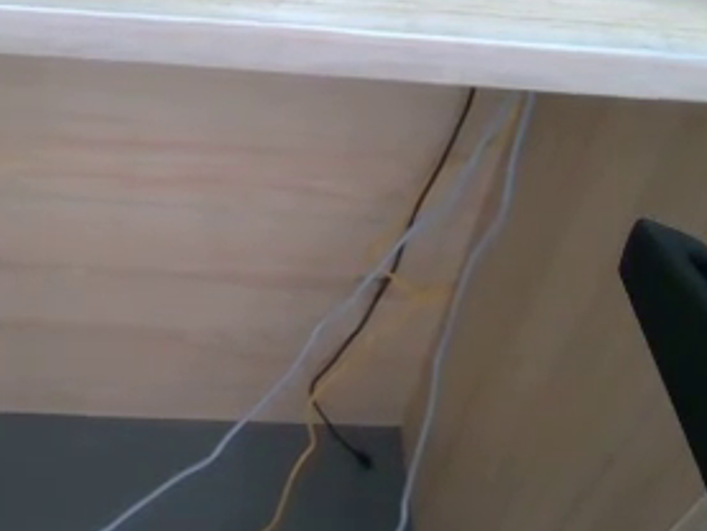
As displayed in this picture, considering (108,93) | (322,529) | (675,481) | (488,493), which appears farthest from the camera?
(322,529)

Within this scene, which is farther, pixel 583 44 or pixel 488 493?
pixel 488 493

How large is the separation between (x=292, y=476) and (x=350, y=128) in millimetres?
547

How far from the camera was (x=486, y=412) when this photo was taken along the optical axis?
0.963m

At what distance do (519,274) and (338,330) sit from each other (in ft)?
1.028

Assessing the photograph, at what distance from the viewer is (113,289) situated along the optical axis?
3.408 feet

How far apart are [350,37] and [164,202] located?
71.4cm

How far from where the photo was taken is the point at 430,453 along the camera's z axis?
1147 mm

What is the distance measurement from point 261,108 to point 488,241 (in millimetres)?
296

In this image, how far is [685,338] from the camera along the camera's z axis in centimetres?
12.1

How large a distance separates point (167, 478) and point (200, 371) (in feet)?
0.534

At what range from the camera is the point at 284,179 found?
3.106ft

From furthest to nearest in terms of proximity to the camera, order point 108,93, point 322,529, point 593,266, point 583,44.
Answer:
point 322,529
point 108,93
point 593,266
point 583,44

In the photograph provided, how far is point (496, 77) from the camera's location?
0.939 ft

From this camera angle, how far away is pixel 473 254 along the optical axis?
1.020 meters

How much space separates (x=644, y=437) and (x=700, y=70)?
0.424m

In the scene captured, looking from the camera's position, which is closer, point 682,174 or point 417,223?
point 682,174

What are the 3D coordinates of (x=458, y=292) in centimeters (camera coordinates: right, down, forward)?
(12.4, 3.5, 106.2)

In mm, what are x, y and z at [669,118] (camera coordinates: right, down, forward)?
(228, -106, 653)

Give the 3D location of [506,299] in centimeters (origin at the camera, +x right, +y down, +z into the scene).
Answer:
(15.8, 3.8, 92.1)

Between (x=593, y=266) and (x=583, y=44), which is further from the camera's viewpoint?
(x=593, y=266)

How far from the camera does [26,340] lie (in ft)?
3.580

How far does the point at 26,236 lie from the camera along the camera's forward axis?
3.160 feet
